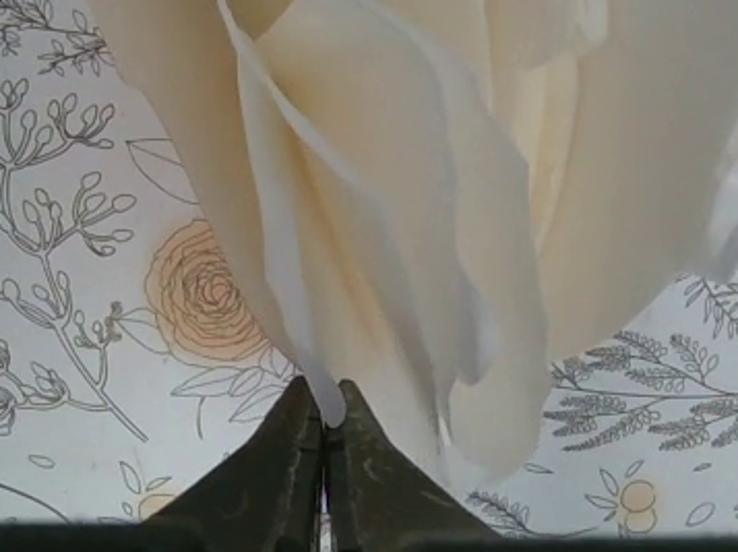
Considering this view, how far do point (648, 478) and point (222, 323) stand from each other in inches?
5.24

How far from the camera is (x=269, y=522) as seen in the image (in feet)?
0.262

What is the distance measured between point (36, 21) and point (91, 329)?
78 mm

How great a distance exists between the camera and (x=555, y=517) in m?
0.239

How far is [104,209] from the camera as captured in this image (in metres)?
0.204

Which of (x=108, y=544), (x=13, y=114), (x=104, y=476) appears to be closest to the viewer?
(x=108, y=544)

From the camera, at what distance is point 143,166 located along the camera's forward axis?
0.203m

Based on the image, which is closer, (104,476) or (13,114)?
(13,114)

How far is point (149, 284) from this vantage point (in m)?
0.210

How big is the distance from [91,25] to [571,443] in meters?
0.172

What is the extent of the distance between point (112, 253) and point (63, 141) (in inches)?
1.20

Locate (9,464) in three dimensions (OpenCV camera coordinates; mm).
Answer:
(-98, 51, 214)

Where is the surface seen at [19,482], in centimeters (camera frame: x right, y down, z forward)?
(-9.6, 5.7, 21.5)

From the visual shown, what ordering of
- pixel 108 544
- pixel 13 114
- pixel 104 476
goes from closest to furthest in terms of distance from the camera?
pixel 108 544 → pixel 13 114 → pixel 104 476

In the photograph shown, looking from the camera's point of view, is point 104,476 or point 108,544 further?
point 104,476

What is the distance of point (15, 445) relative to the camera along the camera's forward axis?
213 millimetres

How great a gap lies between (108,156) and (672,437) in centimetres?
17.7

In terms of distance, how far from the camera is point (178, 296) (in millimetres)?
211

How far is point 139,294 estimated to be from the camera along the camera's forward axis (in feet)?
0.688

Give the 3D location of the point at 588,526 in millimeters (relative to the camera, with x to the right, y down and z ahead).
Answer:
(65, 74, 241)

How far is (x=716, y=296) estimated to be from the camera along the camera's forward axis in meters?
0.231
